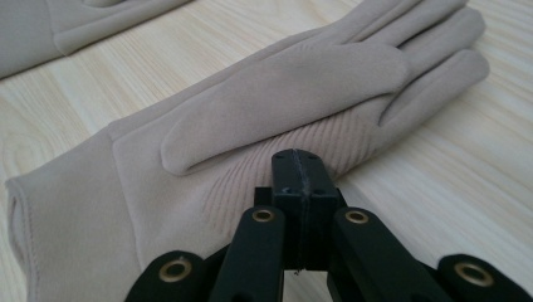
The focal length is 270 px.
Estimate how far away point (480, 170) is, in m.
0.113
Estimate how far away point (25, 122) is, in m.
0.159
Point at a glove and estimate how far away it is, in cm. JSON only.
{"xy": [130, 209], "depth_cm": 10.4}
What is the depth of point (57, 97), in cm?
16.4
